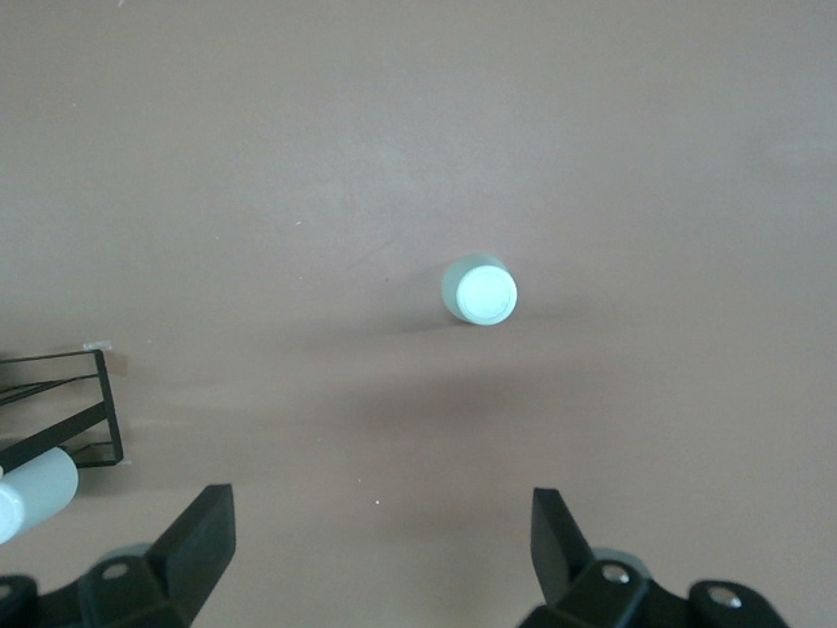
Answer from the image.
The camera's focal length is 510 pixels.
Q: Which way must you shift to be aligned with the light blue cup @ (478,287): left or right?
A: right
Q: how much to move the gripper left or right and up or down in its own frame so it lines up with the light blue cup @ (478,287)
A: right: 6.3 centimeters, then up: 5.2 centimeters
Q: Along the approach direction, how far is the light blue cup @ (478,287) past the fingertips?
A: about 29.3 centimeters
